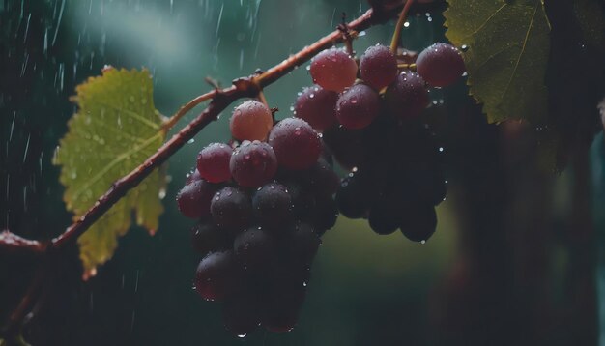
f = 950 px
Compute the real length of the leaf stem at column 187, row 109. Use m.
0.031 m
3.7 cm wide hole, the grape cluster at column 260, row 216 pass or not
nope
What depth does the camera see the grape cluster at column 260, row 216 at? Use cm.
36.3 cm
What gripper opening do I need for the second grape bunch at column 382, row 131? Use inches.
2.4 in
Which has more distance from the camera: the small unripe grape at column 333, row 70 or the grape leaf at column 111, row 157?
the grape leaf
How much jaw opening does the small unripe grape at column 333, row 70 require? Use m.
0.018 m
